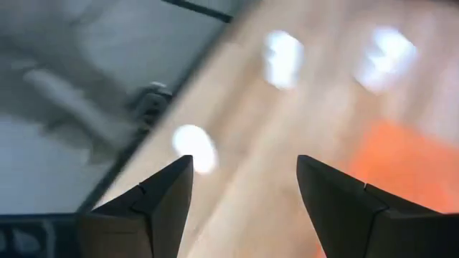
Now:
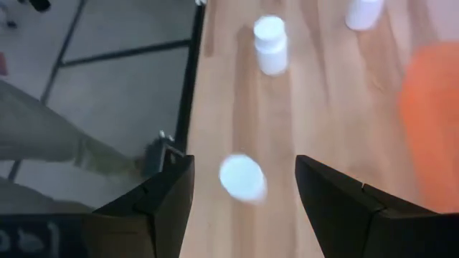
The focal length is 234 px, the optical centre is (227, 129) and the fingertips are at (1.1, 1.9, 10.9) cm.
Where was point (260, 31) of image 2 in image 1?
[274, 44]
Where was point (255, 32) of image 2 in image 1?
[270, 42]
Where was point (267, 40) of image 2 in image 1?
[275, 54]
